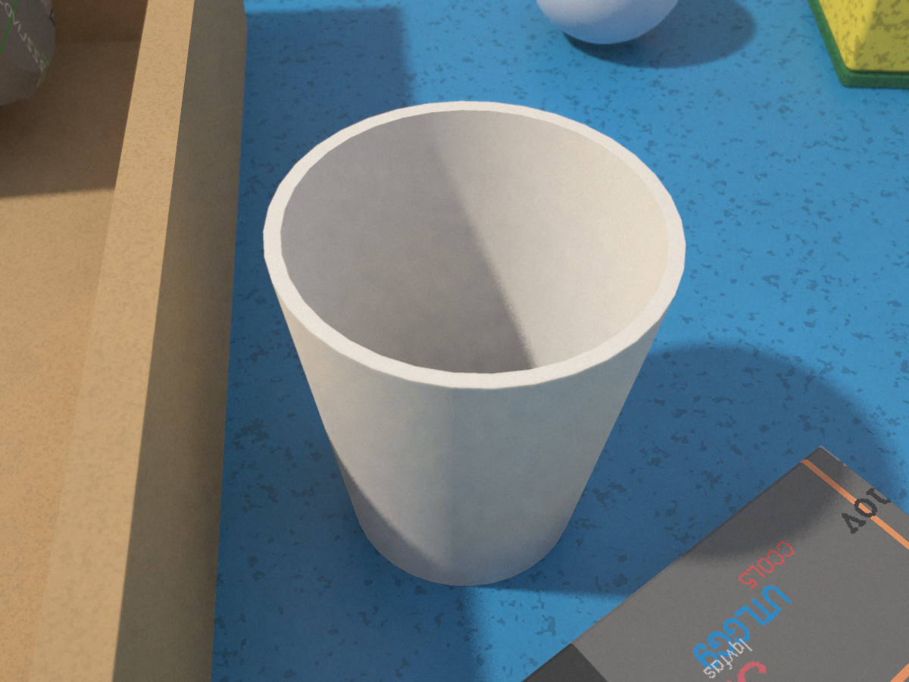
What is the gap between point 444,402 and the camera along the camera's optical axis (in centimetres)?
16.8

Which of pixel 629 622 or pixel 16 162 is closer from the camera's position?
pixel 629 622

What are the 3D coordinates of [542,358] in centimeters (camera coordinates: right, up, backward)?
(2.1, -0.4, -24.6)

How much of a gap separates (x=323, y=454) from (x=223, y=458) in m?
0.024

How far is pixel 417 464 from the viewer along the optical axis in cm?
18.8

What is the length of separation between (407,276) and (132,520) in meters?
0.096

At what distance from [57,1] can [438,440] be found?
0.854 feet

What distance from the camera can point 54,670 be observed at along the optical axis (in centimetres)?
14.2

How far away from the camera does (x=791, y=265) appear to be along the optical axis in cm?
30.6

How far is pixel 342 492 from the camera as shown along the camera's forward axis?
25.0 cm

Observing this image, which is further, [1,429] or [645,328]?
[1,429]

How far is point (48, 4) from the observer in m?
0.329

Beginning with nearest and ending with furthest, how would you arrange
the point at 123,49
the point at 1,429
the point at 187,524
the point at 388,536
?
the point at 187,524 < the point at 388,536 < the point at 1,429 < the point at 123,49

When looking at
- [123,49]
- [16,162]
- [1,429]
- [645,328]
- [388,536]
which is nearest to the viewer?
[645,328]

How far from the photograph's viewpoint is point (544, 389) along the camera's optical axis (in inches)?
6.57

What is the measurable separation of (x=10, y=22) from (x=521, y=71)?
0.548 ft

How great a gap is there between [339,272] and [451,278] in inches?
1.23

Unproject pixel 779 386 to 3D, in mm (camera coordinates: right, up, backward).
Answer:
(86, -12, -275)

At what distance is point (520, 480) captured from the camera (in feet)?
0.634

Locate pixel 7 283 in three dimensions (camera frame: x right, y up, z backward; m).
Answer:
(-0.125, 0.016, -0.291)

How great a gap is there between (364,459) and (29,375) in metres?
0.117

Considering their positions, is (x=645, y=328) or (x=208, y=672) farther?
(x=208, y=672)

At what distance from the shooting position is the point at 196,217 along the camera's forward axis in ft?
0.781
